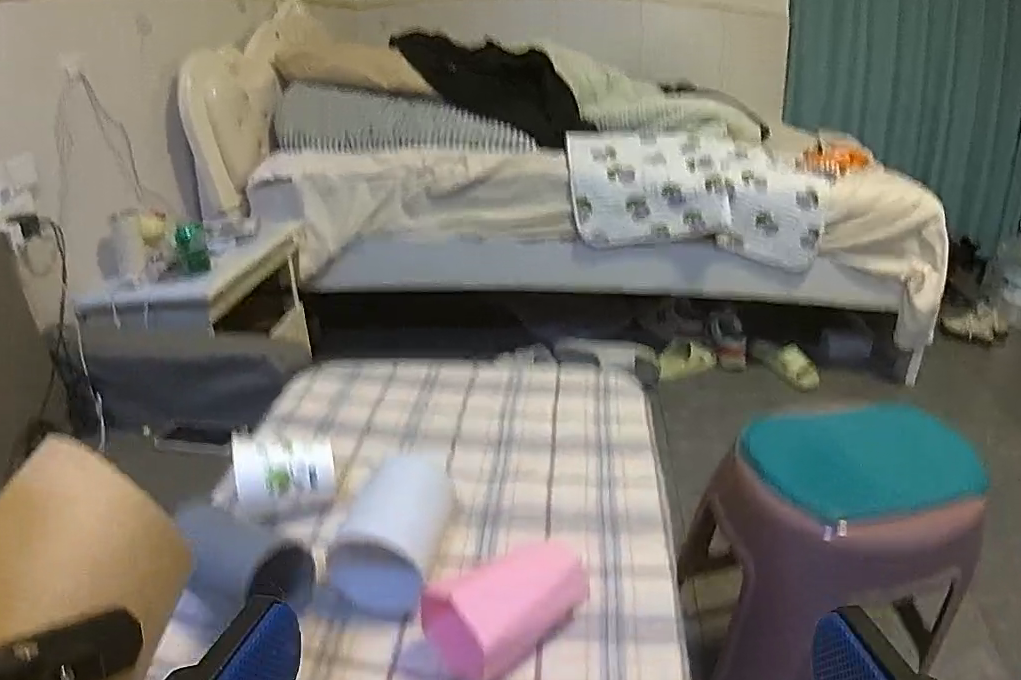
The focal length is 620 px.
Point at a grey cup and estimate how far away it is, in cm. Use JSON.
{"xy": [250, 554], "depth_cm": 34.6}
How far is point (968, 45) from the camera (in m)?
2.31
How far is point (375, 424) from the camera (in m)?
0.59
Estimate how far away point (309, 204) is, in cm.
146.7
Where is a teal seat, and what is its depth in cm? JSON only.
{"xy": [859, 494], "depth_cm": 57.9}
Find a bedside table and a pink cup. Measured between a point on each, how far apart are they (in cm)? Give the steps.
Bedside table: pixel (190, 294), depth: about 102.4 cm
Pink cup: pixel (504, 608), depth: about 34.1 cm
Difference in the image plane: about 77.2 cm
Depth difference = 102.4 - 34.1 = 68.3 cm
Distance = sqrt(difference in the image plane^2 + depth difference^2) = sqrt(77.2^2 + 68.3^2) = 103.1 cm
